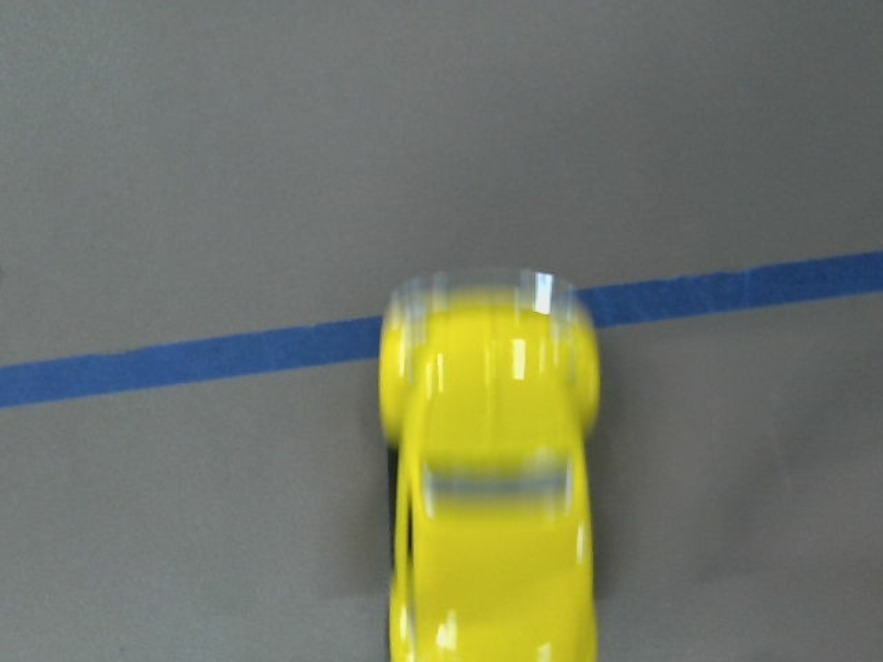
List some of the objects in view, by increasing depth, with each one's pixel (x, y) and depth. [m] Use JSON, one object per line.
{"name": "yellow toy car", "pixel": [489, 381], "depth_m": 0.124}
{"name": "blue tape strip", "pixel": [197, 360], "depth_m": 0.157}

